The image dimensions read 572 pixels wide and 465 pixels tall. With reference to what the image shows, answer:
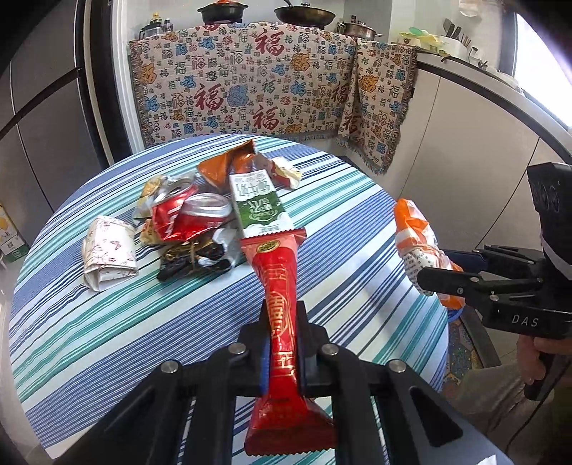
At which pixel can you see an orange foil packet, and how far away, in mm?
(229, 165), 257 mm

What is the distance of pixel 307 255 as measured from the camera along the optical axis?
0.23 metres

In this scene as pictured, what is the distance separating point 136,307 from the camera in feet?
0.57

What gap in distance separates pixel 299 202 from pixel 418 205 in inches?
27.98

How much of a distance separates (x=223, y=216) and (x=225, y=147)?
0.26 metres

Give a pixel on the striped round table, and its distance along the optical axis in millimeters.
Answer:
(107, 322), 156 millimeters

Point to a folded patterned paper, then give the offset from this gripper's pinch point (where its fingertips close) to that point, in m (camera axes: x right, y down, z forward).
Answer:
(109, 250), offset (-0.179, -0.028, 0.048)

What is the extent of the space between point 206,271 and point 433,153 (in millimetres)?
821

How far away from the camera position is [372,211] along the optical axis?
29.0cm

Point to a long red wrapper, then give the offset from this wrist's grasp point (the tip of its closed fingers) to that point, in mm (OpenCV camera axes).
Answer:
(281, 304), offset (0, -7, -33)

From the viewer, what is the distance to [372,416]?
4.2cm

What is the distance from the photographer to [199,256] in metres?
0.19

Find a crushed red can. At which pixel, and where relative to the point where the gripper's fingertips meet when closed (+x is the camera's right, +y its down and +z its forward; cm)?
(193, 215), offset (-8.4, -6.3, 6.7)

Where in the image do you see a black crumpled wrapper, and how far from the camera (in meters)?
[193,258], 0.186 meters

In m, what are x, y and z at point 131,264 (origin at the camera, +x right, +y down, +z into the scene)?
(-0.156, 0.021, 0.189)

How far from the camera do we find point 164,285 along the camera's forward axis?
19.3 centimetres

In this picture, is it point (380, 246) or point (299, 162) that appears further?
point (299, 162)

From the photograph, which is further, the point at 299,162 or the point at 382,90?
the point at 382,90

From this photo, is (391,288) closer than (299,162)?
Yes

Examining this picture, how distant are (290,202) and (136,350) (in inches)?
9.87

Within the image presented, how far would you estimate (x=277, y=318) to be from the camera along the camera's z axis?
0.09 meters

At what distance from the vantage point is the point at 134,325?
0.527 feet

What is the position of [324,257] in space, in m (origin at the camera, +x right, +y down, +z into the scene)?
(0.045, 0.014, 0.229)
